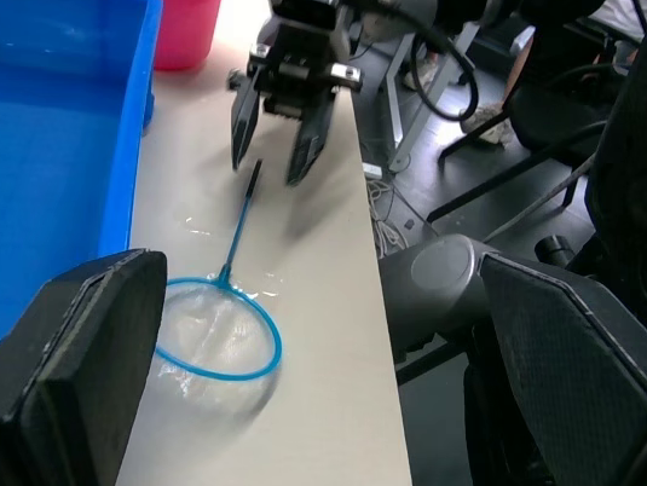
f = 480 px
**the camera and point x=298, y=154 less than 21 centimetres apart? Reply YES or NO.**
NO

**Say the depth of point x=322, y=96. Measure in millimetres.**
312 millimetres.

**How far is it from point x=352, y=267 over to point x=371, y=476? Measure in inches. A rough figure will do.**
It's about 5 inches.

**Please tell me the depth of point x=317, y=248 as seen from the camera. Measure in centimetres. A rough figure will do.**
31 centimetres from the camera.

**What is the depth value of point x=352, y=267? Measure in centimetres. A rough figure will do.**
Its depth is about 31 centimetres.

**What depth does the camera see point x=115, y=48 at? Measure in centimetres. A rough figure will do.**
Around 30 centimetres.

